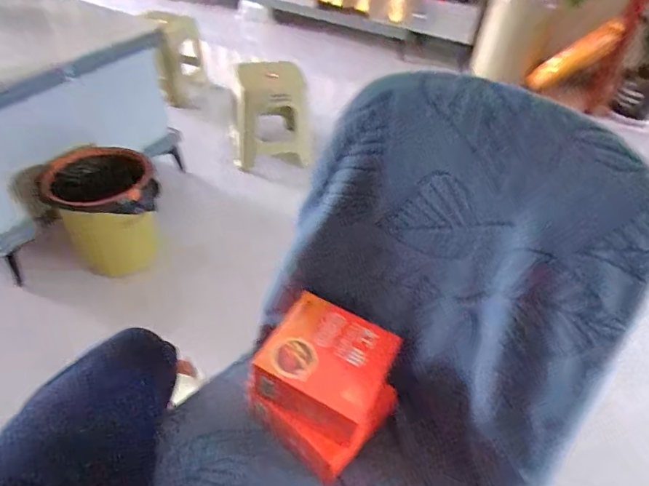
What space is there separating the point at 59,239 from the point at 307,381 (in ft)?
3.49

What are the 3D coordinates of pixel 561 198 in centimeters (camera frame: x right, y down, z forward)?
(20.5, -3.9, 39.6)

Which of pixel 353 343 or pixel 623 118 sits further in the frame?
pixel 623 118

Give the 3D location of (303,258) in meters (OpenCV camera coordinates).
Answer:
(-0.028, 0.020, 0.596)

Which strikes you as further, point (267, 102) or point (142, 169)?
point (267, 102)

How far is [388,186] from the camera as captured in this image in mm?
490

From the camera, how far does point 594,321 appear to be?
15.89 inches

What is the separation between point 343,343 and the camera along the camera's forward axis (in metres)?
0.53

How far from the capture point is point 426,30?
2.62 m

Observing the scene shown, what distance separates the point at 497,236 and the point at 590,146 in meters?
0.11

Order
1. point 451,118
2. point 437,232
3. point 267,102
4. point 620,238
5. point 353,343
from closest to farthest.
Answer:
point 620,238
point 451,118
point 437,232
point 353,343
point 267,102

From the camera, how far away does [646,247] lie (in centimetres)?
36.5

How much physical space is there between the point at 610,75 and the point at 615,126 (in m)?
0.27

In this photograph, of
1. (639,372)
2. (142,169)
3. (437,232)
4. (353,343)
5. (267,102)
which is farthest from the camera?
(639,372)

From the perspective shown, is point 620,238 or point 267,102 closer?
point 620,238

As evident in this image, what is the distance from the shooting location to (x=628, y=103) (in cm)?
228.9

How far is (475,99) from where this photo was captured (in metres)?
0.41

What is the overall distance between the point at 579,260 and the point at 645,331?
7.260ft

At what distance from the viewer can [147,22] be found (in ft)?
4.54

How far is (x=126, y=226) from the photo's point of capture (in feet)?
4.22

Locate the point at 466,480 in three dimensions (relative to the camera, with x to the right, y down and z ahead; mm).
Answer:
(160, 269, 517)

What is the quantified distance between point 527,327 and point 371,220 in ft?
0.65

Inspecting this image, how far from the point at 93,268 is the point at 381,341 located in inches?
42.98
